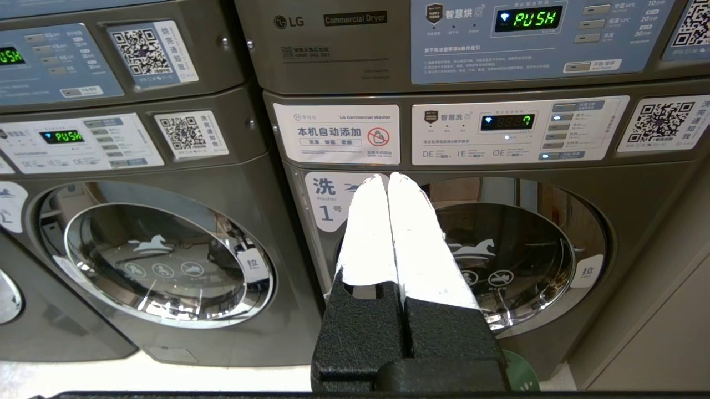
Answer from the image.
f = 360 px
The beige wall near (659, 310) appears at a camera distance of 750 millimeters.
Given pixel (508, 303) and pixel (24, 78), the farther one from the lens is pixel (508, 303).
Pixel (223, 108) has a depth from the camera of 562 millimeters.
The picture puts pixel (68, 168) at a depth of 637 millimeters.
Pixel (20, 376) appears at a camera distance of 1264 millimeters.
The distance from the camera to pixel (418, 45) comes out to 434 millimeters.
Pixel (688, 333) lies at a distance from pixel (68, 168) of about 1296 millimeters.
